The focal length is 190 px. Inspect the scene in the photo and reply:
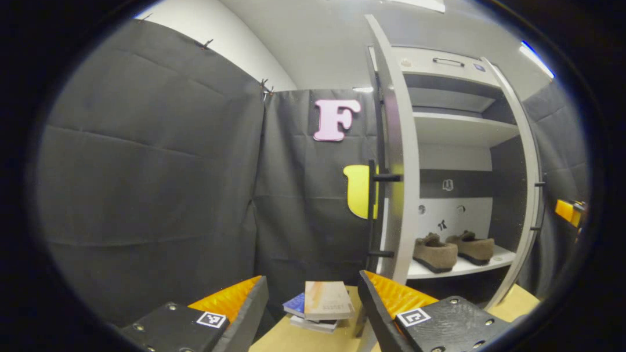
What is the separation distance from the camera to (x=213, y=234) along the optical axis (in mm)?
773

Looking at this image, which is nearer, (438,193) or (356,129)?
(438,193)

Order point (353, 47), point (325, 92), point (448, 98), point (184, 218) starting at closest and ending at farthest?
point (448, 98) → point (184, 218) → point (325, 92) → point (353, 47)

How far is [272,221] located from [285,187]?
0.827ft

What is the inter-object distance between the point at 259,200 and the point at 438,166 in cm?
98.3

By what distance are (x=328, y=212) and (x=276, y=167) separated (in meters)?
0.437

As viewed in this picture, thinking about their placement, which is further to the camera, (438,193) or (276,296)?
(276,296)

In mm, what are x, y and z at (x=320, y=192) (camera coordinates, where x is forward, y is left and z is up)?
(1045, -43, -104)

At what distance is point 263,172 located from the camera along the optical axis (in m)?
1.121

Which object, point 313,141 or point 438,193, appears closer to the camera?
point 438,193

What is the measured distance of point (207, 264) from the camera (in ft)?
2.309

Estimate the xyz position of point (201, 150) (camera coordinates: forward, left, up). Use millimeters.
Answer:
(752, 523, 142)

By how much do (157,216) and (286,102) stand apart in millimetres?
1098

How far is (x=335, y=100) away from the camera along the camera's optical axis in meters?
1.142

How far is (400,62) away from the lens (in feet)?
1.440

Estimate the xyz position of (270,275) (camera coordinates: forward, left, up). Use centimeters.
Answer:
(101.7, 27.2, -72.9)

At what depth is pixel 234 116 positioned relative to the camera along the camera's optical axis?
958 millimetres

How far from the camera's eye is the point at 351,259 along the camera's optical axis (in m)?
0.947

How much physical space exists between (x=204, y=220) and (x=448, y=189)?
3.524 ft

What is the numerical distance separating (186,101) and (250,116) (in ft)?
1.569

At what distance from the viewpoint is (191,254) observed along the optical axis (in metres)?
0.646

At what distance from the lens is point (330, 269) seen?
96.0cm

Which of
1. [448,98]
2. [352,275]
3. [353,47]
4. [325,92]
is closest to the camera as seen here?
[448,98]
